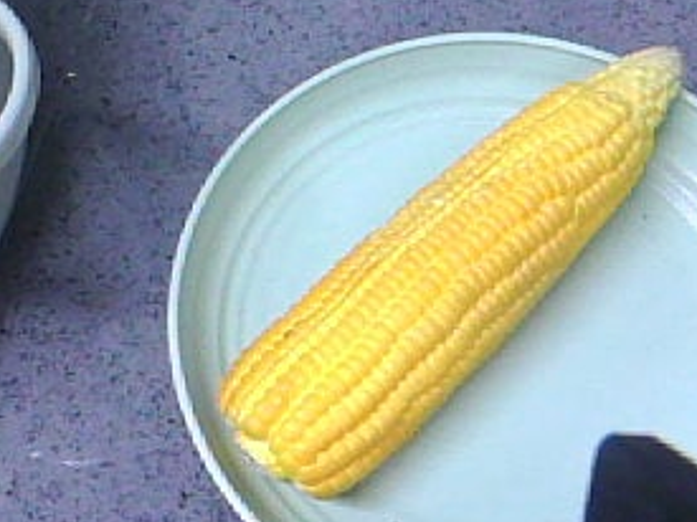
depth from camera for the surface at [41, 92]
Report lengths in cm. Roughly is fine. 45 cm.
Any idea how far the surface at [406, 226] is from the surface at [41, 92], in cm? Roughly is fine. 16 cm.
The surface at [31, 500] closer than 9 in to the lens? No.
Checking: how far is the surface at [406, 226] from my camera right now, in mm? 375 mm.
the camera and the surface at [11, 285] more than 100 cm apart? No.
